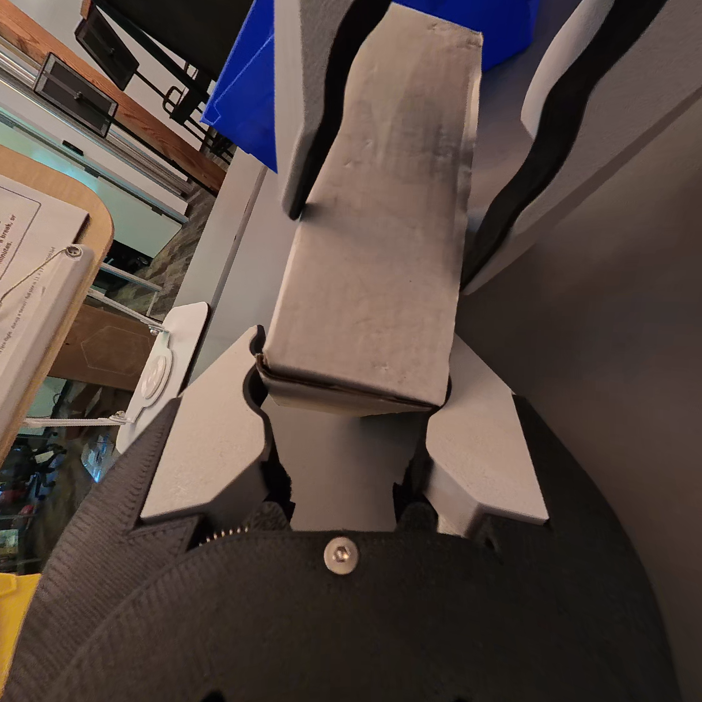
Comparing the spot at (x=260, y=262) with the spot at (x=376, y=308), the nearer to the camera is the spot at (x=376, y=308).
Depth-wise, of the spot at (x=549, y=159) and the spot at (x=598, y=476), the nearer is the spot at (x=549, y=159).
The spot at (x=163, y=105) sits 75.9 inches from the camera.
Measured from the camera, the spot at (x=359, y=53) is 4.0 inches away.
